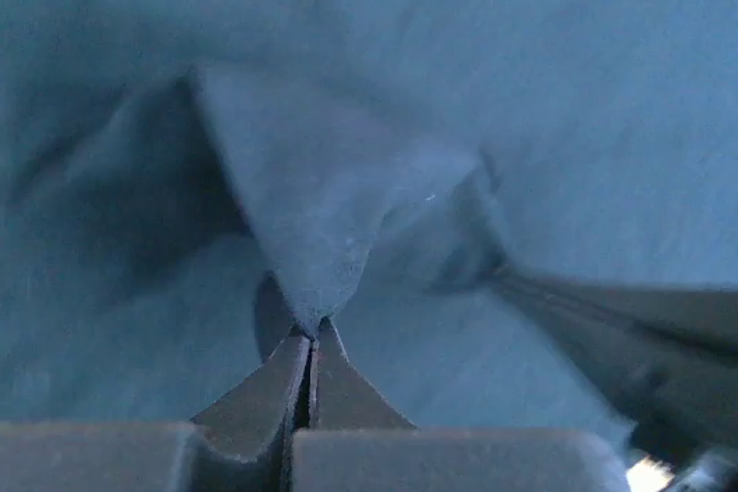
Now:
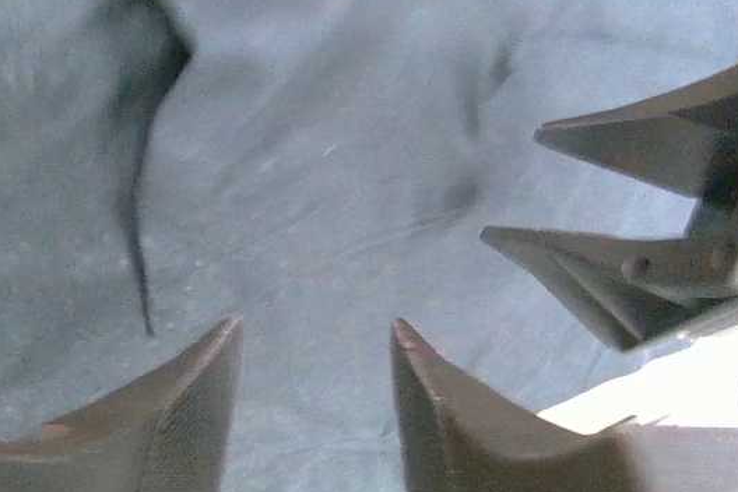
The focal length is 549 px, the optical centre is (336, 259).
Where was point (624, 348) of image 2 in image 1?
moved
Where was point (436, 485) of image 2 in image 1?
on the gripper
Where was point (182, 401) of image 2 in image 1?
on the gripper
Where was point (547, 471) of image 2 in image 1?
on the gripper
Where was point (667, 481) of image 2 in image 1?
on the gripper
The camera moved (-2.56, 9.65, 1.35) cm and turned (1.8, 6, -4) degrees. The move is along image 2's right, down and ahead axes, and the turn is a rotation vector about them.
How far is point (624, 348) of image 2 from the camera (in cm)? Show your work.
In image 1: it moved, so can't triangulate
Depth ≈ 22.8 cm
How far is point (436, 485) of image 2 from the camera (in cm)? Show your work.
In image 1: it moves with the camera, so can't triangulate
Depth ≈ 8.2 cm
